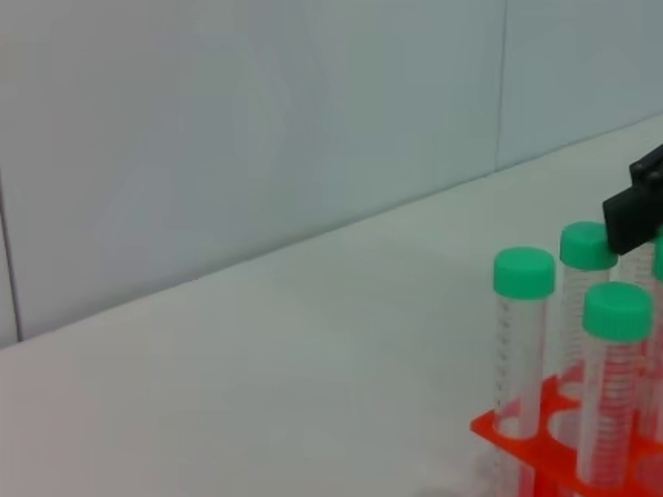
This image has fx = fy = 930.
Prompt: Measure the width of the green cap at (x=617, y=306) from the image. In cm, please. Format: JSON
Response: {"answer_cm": 2.0}

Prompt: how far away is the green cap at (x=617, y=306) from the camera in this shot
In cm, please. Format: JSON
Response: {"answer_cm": 28.6}

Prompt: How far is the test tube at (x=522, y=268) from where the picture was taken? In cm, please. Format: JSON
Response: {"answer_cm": 30.9}

